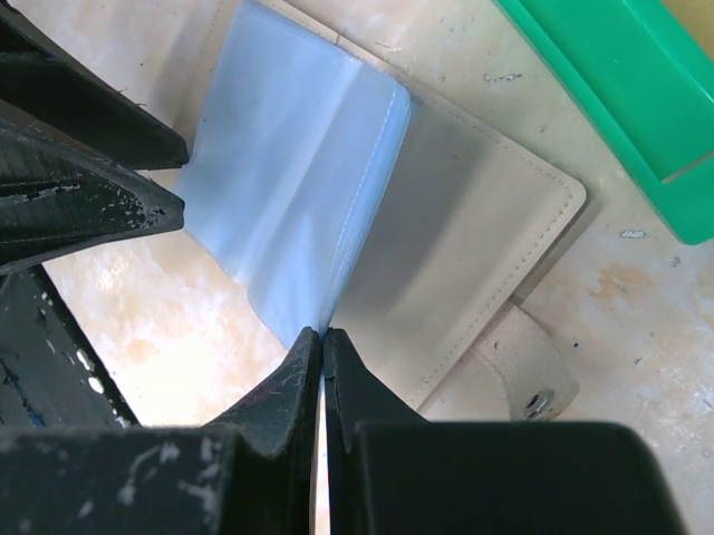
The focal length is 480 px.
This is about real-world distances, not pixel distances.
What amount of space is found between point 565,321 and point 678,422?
4.1 centimetres

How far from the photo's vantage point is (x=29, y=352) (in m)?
0.281

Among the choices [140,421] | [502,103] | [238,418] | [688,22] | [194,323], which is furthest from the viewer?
[140,421]

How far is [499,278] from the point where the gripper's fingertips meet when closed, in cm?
5.9

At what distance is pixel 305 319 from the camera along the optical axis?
0.153m

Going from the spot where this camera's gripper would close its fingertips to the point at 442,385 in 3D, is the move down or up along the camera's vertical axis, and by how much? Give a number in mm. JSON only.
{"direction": "down", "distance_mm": 19}

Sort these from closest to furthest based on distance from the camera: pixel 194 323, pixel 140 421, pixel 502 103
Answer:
pixel 502 103 → pixel 194 323 → pixel 140 421

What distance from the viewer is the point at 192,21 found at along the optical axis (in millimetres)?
210

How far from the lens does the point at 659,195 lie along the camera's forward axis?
110mm

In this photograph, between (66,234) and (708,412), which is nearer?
(708,412)

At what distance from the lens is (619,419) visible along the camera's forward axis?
0.478ft

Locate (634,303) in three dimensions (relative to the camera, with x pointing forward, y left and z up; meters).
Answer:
(0.142, -0.080, -0.011)

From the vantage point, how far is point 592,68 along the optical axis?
0.113 metres

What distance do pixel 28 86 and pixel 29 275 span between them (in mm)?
147

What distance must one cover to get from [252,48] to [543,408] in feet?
0.545

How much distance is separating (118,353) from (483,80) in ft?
0.711

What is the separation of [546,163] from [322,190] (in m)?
0.070

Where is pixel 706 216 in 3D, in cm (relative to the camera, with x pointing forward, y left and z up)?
(10.3, -7.3, 1.1)

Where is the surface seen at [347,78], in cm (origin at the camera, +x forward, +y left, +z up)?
(15.5, 0.3, 6.1)

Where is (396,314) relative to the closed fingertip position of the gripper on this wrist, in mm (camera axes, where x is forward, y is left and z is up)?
(26, -24, 4)

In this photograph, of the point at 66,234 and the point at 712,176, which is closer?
the point at 712,176

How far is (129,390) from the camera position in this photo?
0.246 meters

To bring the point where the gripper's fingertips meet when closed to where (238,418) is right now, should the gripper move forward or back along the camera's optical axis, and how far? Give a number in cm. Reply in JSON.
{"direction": "back", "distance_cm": 7.0}

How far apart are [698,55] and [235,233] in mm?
157

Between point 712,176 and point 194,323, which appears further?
point 194,323

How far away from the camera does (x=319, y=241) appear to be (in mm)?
154

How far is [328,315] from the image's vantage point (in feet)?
0.461
